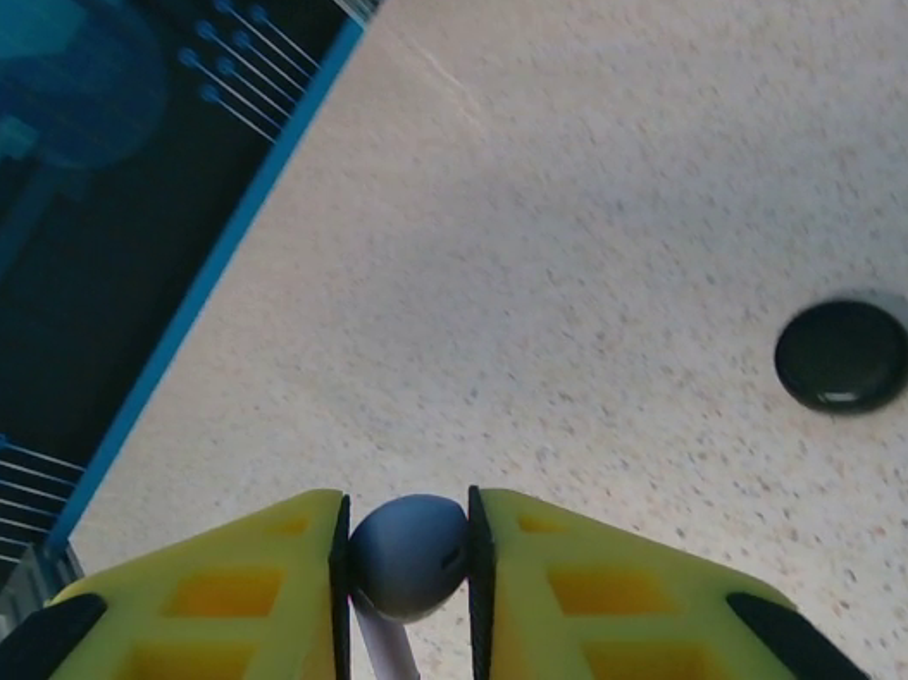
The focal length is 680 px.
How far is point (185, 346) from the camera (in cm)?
69.4
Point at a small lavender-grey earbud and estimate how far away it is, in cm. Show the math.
Location: (407, 551)
Opposite edges: (407, 496), (407, 622)
Apparent size = 622 - 496 = 126 px
Real size: about 1.5 cm
Depth = focal length * real size / apparent size = 680 * 1.5 / 126 = 8.1 cm
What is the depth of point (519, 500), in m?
0.08
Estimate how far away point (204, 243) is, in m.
0.78
